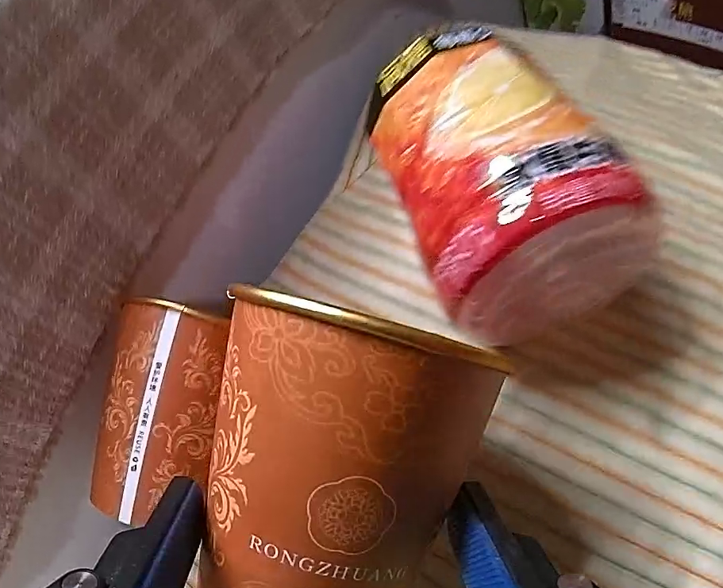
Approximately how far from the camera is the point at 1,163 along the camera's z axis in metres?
0.135

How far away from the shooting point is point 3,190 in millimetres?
139

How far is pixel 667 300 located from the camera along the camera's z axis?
17.0 centimetres

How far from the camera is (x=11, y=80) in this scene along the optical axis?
0.129m

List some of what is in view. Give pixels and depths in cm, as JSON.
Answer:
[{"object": "orange paper cup", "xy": [342, 490], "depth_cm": 8.1}]

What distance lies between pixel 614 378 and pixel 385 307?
10.2cm

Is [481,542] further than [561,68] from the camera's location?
No

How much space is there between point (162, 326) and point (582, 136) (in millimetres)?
140

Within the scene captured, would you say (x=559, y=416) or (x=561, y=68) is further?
(x=561, y=68)

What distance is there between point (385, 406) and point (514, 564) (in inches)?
1.57

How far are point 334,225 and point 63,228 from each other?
0.133 m

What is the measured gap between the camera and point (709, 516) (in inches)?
5.05

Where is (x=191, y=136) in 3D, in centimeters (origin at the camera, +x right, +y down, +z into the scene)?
(-7.6, -7.5, 20.8)

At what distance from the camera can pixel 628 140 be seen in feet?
0.693

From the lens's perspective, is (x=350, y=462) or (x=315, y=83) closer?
(x=350, y=462)

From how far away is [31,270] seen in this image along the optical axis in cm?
15.5

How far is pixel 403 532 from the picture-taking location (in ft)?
0.285

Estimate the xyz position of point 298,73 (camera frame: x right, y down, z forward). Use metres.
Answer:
(-0.033, -0.127, 0.258)
